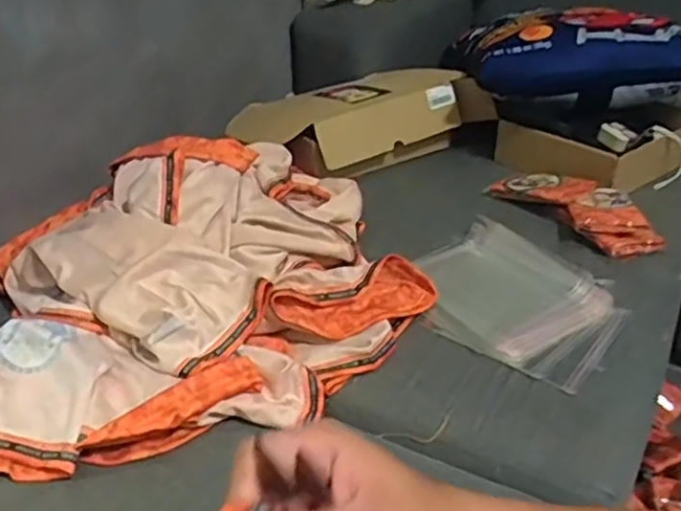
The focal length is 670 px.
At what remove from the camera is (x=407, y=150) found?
1049 mm

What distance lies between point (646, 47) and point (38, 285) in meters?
0.875

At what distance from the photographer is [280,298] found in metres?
0.669

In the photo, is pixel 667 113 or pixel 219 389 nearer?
pixel 219 389

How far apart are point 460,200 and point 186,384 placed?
56.2cm

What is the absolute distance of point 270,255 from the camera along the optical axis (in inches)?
28.91

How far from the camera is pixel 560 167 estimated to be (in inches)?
39.79

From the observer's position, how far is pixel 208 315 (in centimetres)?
65.7

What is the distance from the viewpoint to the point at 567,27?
1.012m

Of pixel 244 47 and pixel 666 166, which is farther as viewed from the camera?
pixel 244 47

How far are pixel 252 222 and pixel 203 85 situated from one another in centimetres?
65.7

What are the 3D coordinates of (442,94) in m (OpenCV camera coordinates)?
(0.163, -0.257, 1.069)

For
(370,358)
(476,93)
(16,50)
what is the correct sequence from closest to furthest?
(370,358) < (16,50) < (476,93)

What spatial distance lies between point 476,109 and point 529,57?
0.119m

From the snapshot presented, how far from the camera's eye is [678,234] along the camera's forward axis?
36.26 inches

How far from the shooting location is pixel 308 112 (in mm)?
1062

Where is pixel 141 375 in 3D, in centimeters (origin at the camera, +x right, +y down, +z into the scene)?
(-18.3, 11.1, 61.9)

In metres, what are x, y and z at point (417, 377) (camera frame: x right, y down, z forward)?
(0.075, 0.119, 0.649)

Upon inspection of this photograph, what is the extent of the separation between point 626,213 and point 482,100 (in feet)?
1.080

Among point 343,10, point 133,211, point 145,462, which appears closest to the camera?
point 145,462

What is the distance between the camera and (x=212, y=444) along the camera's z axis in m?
0.576

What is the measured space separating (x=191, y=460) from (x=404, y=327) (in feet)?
0.838

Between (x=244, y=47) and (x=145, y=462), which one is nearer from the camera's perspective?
(x=145, y=462)
